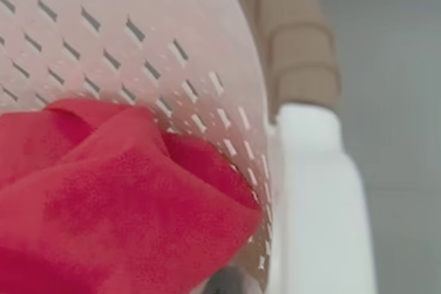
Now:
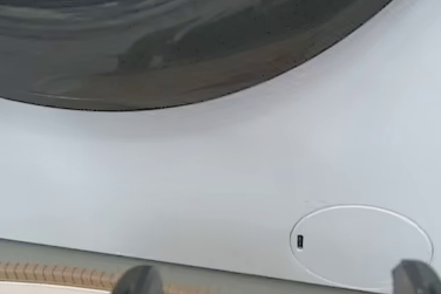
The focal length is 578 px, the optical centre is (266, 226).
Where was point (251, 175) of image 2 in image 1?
out of view
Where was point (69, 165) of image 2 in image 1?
out of view
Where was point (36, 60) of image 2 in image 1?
out of view
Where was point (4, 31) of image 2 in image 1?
out of view
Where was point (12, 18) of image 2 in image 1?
out of view
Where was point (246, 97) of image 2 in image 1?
out of view
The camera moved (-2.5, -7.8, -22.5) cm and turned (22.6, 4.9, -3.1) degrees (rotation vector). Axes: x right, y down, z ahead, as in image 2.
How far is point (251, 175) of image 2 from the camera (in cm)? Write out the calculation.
In image 1: out of view, so can't triangulate
Estimated depth ~ 39.9 cm
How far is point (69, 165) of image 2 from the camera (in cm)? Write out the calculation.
In image 1: out of view, so can't triangulate
Estimated depth ~ 42.7 cm
